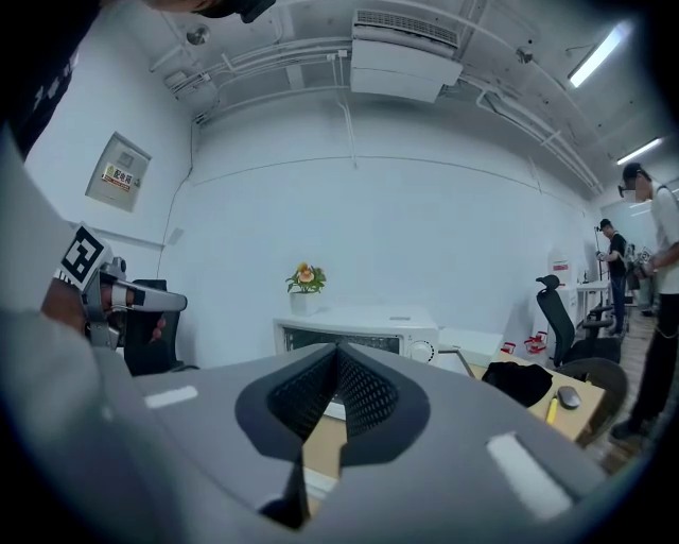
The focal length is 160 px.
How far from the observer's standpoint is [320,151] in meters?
1.196

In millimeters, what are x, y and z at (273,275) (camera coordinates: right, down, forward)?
(-489, 61, 1108)

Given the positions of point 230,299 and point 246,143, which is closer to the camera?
point 230,299

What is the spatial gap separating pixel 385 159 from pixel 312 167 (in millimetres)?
614

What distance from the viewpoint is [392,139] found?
1.192 m

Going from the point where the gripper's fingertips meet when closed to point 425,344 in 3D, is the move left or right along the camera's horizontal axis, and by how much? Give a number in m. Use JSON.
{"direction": "right", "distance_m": 0.174}

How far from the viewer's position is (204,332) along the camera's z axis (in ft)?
3.568

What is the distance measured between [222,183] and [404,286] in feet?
5.965

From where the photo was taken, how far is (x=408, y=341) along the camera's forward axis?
290 mm

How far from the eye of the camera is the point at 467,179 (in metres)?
1.143

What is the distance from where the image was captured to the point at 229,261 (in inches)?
44.50

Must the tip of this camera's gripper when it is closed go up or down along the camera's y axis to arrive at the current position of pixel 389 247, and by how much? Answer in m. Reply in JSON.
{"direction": "up", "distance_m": 0.197}

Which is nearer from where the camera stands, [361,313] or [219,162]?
[361,313]

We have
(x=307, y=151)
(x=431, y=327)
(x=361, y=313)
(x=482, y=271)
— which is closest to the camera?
(x=431, y=327)

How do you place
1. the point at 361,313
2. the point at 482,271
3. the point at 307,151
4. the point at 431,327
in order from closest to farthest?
the point at 431,327, the point at 361,313, the point at 482,271, the point at 307,151

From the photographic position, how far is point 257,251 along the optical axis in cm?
112.9

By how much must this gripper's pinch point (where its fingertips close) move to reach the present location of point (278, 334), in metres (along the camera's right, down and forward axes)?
(-0.171, 0.138, 0.316)

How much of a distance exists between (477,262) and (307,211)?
142.0 cm

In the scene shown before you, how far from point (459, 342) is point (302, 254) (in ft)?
3.444

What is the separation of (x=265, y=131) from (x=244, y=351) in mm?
2030

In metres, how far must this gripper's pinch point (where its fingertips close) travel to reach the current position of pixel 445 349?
0.668

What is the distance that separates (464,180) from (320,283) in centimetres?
160.1

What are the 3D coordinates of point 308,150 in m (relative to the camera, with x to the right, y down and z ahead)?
(-0.283, -1.018, 1.200)

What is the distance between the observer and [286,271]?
1.107 metres

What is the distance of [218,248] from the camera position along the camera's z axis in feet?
3.759

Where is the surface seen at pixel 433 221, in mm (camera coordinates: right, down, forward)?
(716, -354, 1114)

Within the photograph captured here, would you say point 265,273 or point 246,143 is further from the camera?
point 246,143
